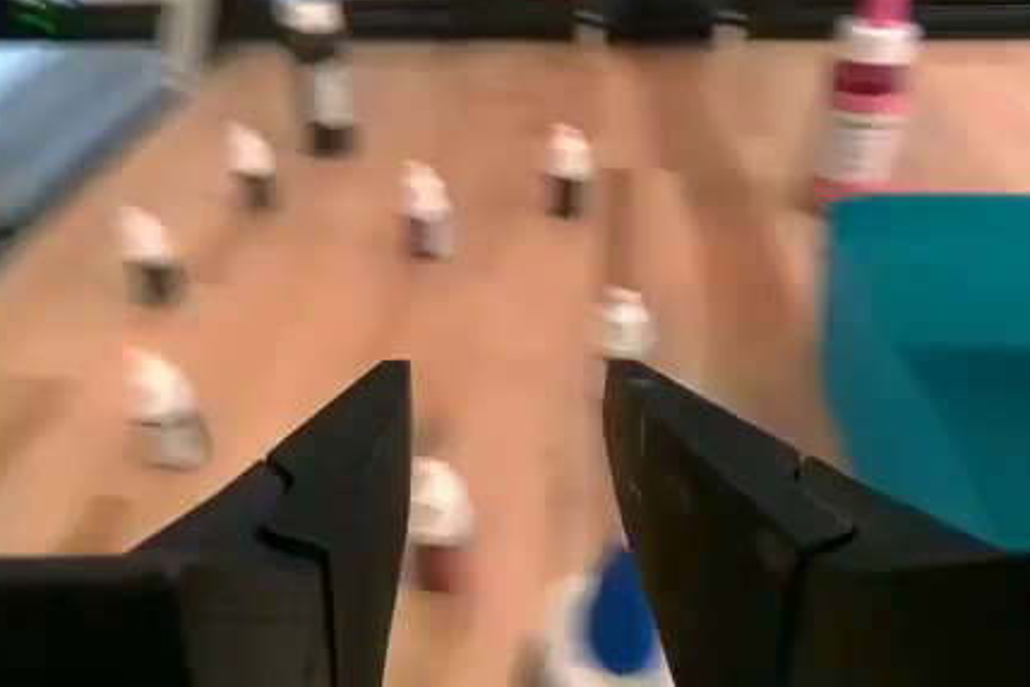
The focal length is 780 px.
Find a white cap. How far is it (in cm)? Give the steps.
Position in the image: (438, 493)
Edge pixels: (440, 462), (440, 544)
Size in pixels = 544 - 462 = 82 px
Physical size: about 2.4 cm
Distance = focal length * physical size / size in pixels = 780 * 2.4 / 82 = 22.8 cm
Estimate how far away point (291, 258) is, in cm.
40.3
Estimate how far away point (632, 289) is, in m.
0.365
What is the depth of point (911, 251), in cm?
29.6
